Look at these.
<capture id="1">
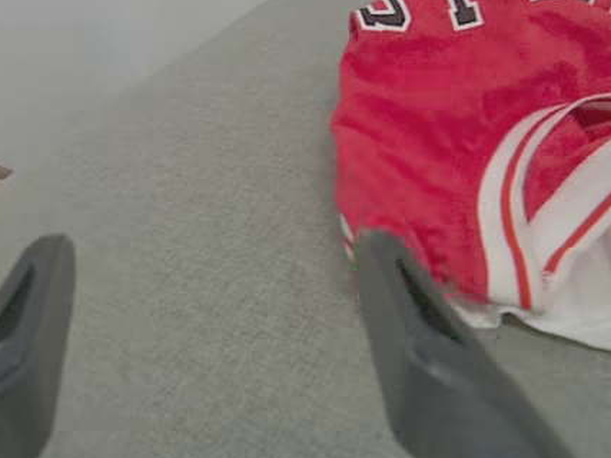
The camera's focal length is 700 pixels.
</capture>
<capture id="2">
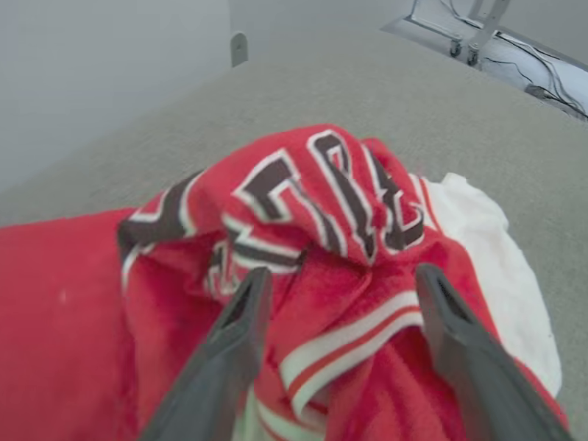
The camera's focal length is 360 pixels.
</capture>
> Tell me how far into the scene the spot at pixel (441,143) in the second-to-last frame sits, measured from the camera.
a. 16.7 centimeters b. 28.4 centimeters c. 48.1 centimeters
b. 28.4 centimeters
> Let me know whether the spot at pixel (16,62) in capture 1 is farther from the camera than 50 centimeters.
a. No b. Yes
b. Yes
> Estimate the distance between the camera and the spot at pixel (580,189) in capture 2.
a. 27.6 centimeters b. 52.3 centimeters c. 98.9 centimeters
a. 27.6 centimeters
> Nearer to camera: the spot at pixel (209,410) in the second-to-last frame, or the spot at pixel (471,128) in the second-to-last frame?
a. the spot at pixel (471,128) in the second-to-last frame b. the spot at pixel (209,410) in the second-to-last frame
b. the spot at pixel (209,410) in the second-to-last frame
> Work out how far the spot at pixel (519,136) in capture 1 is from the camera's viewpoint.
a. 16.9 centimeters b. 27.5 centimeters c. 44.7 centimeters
b. 27.5 centimeters
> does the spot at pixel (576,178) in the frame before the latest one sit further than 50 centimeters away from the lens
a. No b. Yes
a. No
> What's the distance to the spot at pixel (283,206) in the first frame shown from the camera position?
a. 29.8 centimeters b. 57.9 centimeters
a. 29.8 centimeters
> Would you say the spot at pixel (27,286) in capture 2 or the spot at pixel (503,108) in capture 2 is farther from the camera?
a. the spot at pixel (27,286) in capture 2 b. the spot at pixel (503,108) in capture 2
b. the spot at pixel (503,108) in capture 2
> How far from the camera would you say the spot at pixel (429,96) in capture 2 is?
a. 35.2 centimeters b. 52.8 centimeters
a. 35.2 centimeters
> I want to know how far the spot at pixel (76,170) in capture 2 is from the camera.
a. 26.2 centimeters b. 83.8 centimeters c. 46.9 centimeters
a. 26.2 centimeters
